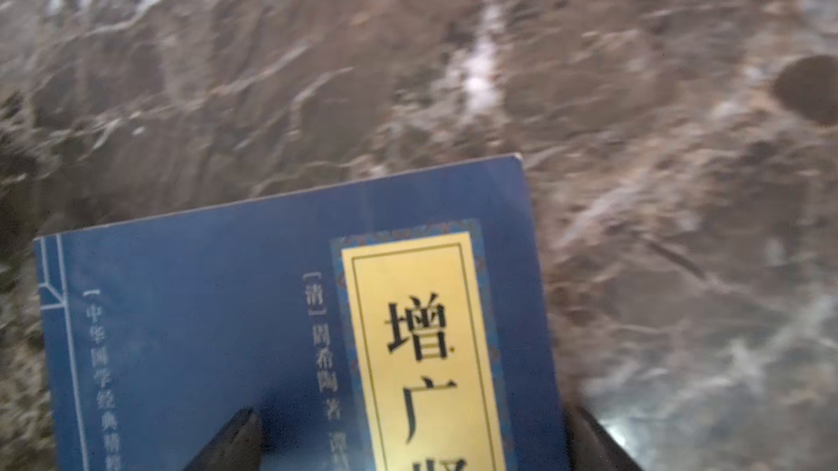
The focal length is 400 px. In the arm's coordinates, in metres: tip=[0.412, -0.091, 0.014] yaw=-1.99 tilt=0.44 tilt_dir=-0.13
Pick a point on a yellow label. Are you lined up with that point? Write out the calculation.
Yellow label: pixel (430, 377)
Where the gripper would land: (403, 403)
Offset right in the image ≈ 0.007 m
Offset up in the image ≈ 0.009 m
Image right, in the arm's axes = (cos(yaw), sin(yaw)) = (cos(-1.99), sin(-1.99)) = (-0.407, -0.913)
Image up, in the arm's axes = (-sin(yaw), cos(yaw)) = (0.913, -0.407)
Move = offset right × image right + offset up × image up = 0.007 × (-0.407, -0.913) + 0.009 × (0.913, -0.407) = (0.005, -0.010) m
New position = tip + move = (0.412, -0.091) + (0.005, -0.010) = (0.417, -0.101) m
Distance to move = √(0.005² + (-0.010)²) = 0.011 m
Lined up (within 0.02 m)? 0.011 < 0.02, so yes
